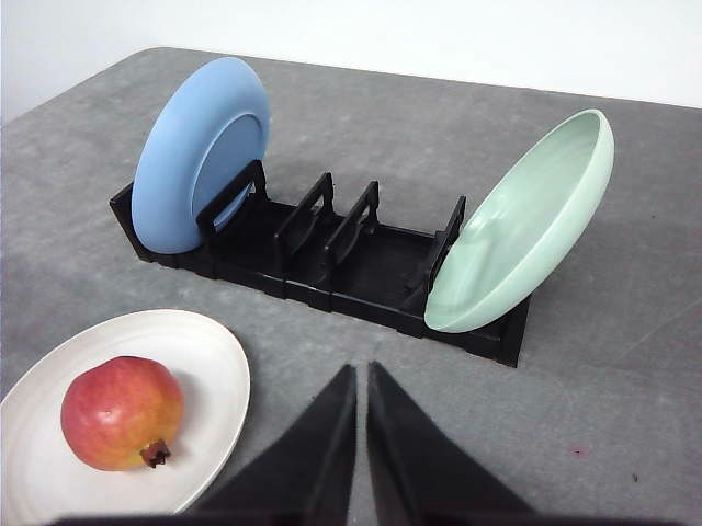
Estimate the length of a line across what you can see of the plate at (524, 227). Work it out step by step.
Physical span ≈ 17.4 cm
Edges: (440, 330), (609, 125)
Span in pixels = √((609 - 440)² + (330 - 125)²) = 266 px
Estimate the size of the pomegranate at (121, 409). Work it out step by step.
Physical span ≈ 7.7 cm
Edges: (121, 356), (121, 469)
Span in pixels = 469 - 356 = 113 px
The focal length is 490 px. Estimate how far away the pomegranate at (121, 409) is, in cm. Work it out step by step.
Depth = focal length × physical span / span in pixels = 490 × 7.7 / 113 = 33.4 cm
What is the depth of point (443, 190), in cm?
58.1
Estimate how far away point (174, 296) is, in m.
0.499
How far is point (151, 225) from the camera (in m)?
0.428
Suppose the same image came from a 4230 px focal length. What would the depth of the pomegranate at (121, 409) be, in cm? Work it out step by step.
Depth = focal length × physical span / span in pixels = 4230 × 7.7 / 113 = 288.2 cm
